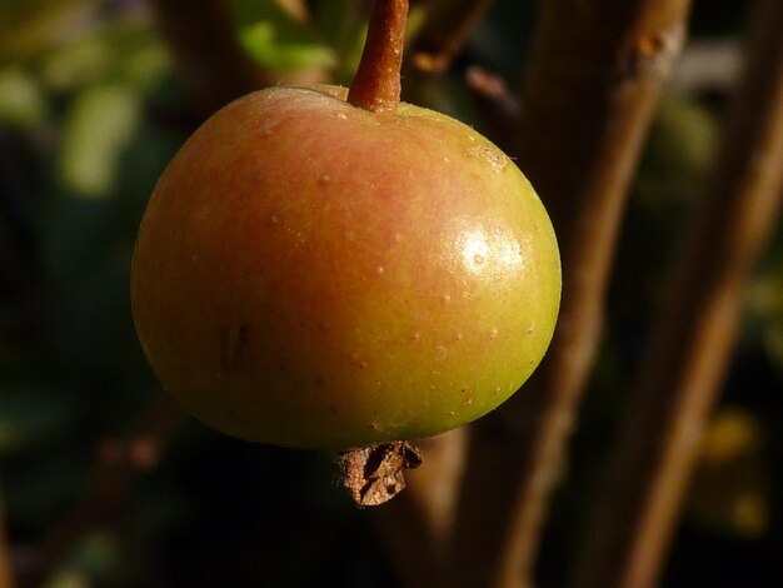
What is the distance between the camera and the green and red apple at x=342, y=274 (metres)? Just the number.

0.112

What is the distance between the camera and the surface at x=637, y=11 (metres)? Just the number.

0.136

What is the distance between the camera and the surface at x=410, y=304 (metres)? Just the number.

0.112

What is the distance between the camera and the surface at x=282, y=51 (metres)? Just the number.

0.144

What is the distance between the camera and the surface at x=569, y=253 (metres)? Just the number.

0.153

